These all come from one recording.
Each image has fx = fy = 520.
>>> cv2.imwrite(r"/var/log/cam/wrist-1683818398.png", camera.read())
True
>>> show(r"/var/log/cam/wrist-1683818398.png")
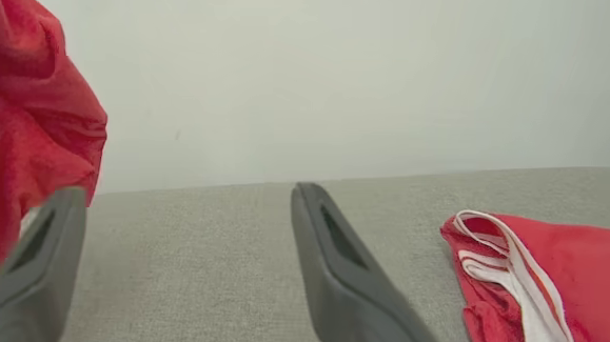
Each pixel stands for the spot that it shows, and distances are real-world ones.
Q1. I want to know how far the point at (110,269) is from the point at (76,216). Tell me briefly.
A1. It comes to 29.0 cm.

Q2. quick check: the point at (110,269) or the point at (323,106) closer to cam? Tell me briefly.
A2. The point at (110,269) is nearer the lens.

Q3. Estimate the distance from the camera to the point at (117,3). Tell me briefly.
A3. About 60.5 cm from the camera.

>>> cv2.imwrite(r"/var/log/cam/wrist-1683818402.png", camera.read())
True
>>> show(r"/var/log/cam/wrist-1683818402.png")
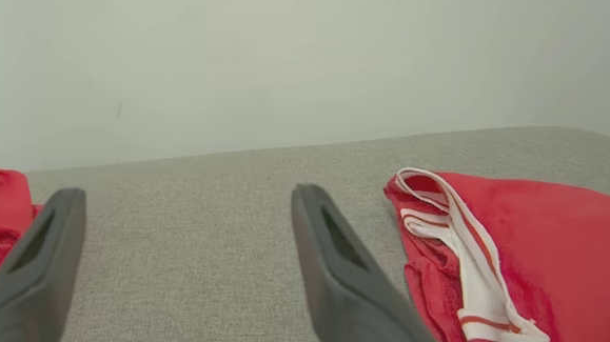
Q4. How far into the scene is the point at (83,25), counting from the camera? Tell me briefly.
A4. The point at (83,25) sits about 59.4 cm away.

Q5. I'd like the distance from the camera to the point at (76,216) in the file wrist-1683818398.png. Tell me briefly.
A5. Estimated at 9.8 cm.

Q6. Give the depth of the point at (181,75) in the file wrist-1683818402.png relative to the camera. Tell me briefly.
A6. Looks like 63.5 cm.

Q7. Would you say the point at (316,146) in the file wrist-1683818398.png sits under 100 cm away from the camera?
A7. yes

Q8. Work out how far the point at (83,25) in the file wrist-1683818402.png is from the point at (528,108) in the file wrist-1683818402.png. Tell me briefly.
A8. 56.8 cm

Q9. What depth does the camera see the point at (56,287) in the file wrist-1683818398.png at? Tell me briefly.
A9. 8.3 cm, roughly.

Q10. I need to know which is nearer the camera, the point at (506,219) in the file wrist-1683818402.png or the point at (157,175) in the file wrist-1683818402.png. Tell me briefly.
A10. The point at (506,219) in the file wrist-1683818402.png is nearer.

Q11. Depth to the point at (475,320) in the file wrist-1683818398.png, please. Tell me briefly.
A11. Somewhere near 30.8 cm.

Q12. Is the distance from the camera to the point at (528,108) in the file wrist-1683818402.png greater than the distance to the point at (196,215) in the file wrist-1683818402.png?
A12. yes

